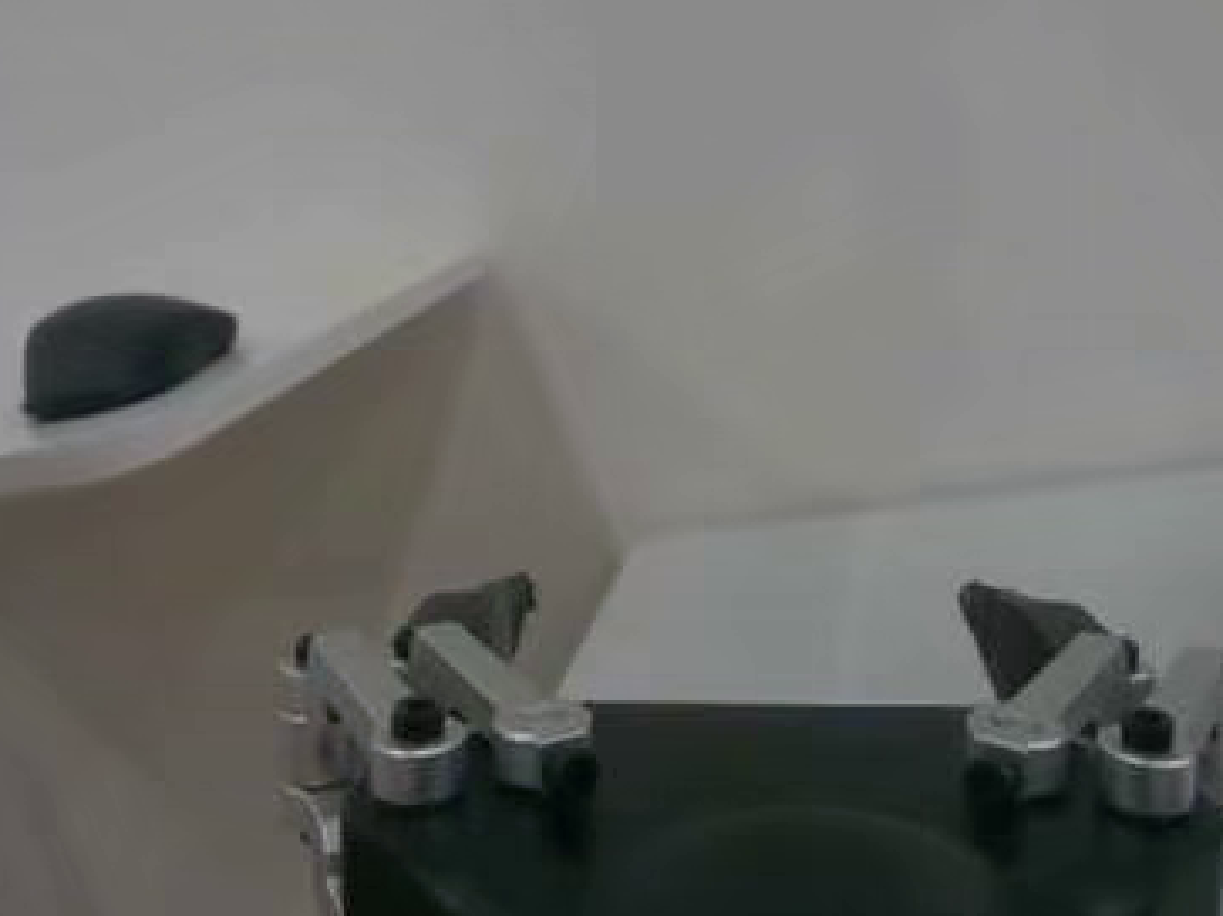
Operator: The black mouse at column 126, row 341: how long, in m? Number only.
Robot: 0.09
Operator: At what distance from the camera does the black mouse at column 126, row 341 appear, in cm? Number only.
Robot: 44
